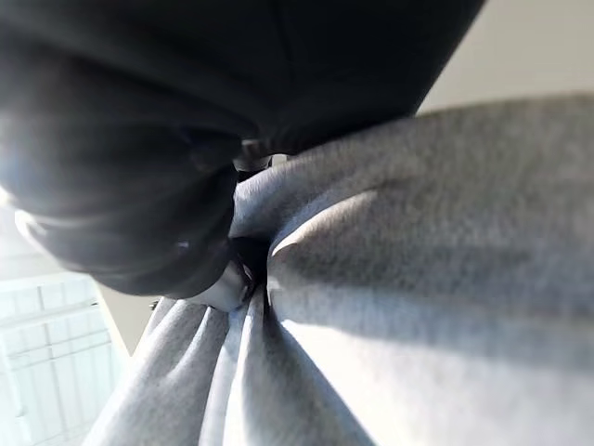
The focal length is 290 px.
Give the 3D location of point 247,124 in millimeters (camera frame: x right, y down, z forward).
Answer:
(-8, -24, 62)

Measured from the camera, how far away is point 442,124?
6.4 centimetres

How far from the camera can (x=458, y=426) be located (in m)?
0.05

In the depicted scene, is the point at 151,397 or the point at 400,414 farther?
the point at 151,397

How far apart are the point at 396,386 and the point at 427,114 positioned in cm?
5.9

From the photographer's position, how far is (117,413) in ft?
0.26

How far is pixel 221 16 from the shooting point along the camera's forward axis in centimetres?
4.1

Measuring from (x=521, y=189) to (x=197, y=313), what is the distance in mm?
92

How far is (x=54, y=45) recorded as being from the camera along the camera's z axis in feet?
0.13

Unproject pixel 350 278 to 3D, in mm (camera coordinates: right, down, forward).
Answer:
(18, 11, 76)

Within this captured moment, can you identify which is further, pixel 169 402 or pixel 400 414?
pixel 169 402

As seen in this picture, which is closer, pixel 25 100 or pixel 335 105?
pixel 25 100

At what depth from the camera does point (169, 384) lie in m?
0.08

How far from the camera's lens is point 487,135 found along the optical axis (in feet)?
0.20

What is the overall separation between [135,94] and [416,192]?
0.06 m

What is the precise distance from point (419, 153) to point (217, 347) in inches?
3.02

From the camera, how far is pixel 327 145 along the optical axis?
0.08 meters
